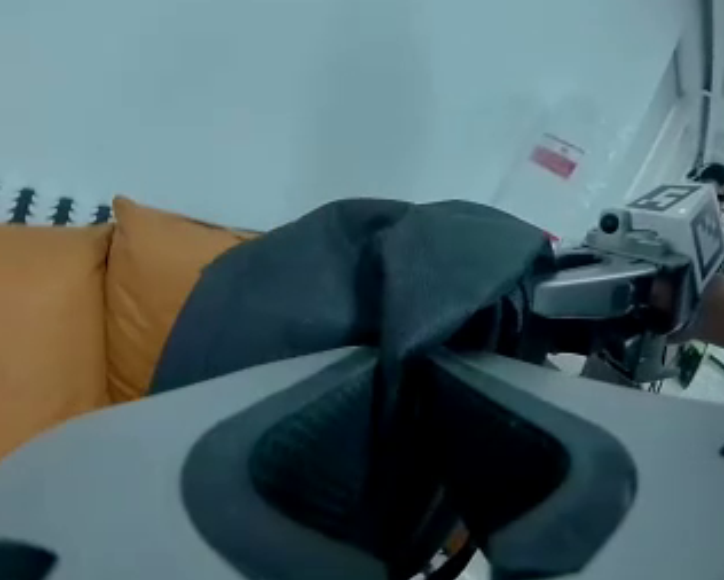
### Depth estimate for the spot at (544, 5), please. Measure in cm.
64.9 cm

### Compute the norm of the vector from the spot at (670, 173) to the spot at (619, 81). Measure in cm.
271.2 cm

### Guess how far the spot at (106, 239) is from the lens. Measure in cm.
43.8 cm

### Judge whether the spot at (221, 154) lies more than 90 cm away from the camera. Answer yes or no.
No

### What depth does the camera see the spot at (670, 173) at? Measure in cm.
272.6 cm

### dist the spot at (221, 154) to the spot at (514, 205)? Measure in cm.
85.2 cm

